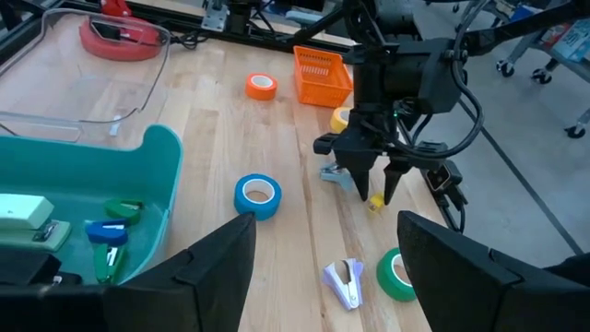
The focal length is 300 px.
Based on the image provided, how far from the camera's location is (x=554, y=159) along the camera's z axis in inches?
93.35

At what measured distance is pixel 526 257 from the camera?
157.5 cm

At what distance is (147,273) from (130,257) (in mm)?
301

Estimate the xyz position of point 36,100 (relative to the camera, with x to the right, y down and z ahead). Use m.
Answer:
(-0.390, -0.103, 0.441)

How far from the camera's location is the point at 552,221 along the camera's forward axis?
1.826 meters

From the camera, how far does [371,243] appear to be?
406 mm

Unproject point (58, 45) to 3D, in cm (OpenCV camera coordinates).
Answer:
(-44.1, -22.7, 54.4)

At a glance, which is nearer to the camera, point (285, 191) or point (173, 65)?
point (285, 191)

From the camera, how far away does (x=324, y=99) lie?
0.598 metres

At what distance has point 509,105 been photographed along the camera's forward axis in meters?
2.872

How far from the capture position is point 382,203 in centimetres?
44.1

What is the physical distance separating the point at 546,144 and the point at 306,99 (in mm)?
2840

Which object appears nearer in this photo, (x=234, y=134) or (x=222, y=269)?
(x=222, y=269)

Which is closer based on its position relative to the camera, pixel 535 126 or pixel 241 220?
pixel 241 220

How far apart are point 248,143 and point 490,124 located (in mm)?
2684

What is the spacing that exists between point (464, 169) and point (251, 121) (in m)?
1.893

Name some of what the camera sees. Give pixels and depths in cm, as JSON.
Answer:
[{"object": "pale blue staple remover", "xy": [336, 175], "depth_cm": 46.1}, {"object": "orange-red roll", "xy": [261, 87], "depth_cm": 56.8}]

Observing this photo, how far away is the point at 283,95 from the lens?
60.8 cm
